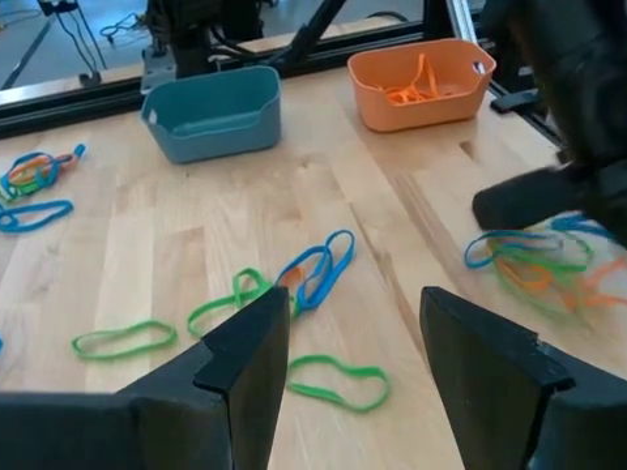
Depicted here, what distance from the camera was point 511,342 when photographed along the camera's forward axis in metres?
0.073

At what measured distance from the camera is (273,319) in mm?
85

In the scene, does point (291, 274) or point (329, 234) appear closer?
point (291, 274)

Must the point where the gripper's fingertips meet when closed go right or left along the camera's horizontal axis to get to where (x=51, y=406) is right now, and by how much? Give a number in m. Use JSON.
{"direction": "left", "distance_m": 0.033}

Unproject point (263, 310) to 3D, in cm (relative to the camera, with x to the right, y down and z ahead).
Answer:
(-1.1, 1.6, 8.9)

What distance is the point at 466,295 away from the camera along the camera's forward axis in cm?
31.8

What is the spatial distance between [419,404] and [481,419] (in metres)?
0.205

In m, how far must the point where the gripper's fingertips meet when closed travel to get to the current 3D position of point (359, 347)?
0.198

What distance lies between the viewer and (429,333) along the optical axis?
10.1 centimetres

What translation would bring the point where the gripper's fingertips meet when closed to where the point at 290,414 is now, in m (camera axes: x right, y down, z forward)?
(-0.026, 0.095, 0.160)

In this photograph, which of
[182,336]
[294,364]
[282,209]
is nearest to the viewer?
[294,364]

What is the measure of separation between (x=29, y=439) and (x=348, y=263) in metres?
0.323

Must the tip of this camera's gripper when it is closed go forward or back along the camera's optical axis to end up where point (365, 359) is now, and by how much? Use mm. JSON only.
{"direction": "forward", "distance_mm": 181}

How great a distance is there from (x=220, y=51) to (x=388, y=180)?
0.343 m

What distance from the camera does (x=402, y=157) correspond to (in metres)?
0.451

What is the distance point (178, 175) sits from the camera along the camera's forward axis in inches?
18.62

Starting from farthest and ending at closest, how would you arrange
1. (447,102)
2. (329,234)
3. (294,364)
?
1. (447,102)
2. (329,234)
3. (294,364)

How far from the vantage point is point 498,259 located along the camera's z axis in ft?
1.107

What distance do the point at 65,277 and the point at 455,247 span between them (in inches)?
13.50

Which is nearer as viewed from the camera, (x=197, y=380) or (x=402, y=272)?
(x=197, y=380)

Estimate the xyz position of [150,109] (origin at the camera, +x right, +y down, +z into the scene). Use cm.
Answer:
(-18.9, -14.7, 49.5)

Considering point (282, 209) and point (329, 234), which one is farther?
point (282, 209)

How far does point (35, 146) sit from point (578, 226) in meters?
0.632

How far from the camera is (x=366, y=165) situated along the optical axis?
0.449 meters

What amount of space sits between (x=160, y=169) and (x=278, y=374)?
0.443m

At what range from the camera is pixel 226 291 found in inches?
13.68

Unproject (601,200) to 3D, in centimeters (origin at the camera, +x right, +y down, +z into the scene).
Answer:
(16.9, -2.0, 24.5)
